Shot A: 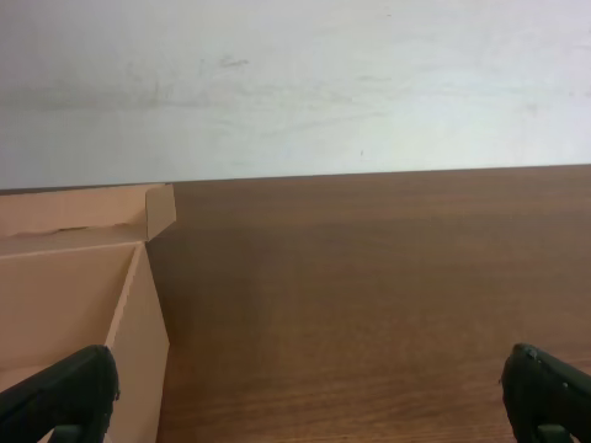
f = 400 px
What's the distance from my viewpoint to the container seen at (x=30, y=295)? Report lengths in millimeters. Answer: The camera is 289 millimeters from the container seen at (x=30, y=295).
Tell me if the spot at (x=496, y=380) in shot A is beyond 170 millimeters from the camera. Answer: Yes
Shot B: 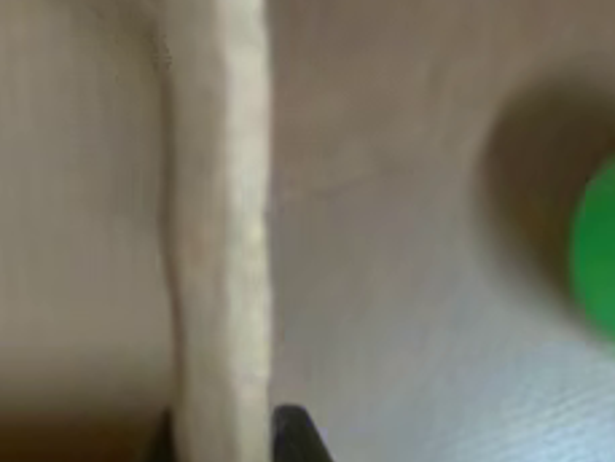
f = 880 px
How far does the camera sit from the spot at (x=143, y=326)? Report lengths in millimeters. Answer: Maybe 157 millimeters.
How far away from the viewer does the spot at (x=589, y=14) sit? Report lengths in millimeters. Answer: Maybe 368 millimeters.
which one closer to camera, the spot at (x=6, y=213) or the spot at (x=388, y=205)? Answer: The spot at (x=6, y=213) is closest.
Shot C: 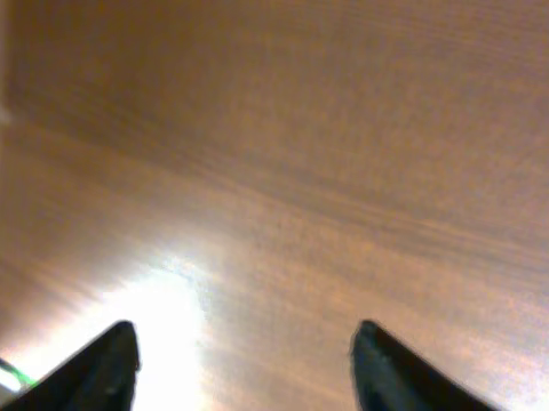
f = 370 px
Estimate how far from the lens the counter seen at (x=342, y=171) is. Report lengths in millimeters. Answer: I'd estimate 346 millimeters.
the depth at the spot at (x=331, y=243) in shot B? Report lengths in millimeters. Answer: It's 323 millimeters away.
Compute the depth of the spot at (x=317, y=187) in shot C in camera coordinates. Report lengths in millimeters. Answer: Maybe 356 millimeters.
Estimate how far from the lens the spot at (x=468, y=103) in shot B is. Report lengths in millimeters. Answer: Close to 346 millimeters.
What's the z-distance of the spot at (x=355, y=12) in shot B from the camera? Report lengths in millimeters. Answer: Estimated at 334 millimeters.
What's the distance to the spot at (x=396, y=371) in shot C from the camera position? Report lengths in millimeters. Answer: I'd estimate 69 millimeters.
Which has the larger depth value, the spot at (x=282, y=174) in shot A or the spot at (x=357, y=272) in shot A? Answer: The spot at (x=282, y=174) in shot A is deeper.
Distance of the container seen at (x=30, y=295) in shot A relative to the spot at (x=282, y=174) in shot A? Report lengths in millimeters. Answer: I'd say 410 millimeters.
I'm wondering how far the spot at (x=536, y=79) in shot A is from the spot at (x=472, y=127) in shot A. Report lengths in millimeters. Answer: 113 millimeters or so.
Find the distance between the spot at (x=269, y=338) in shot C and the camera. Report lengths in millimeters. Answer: The spot at (x=269, y=338) in shot C sits about 397 millimeters away.
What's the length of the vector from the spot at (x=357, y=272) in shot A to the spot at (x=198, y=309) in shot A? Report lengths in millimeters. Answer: I get 160 millimeters.
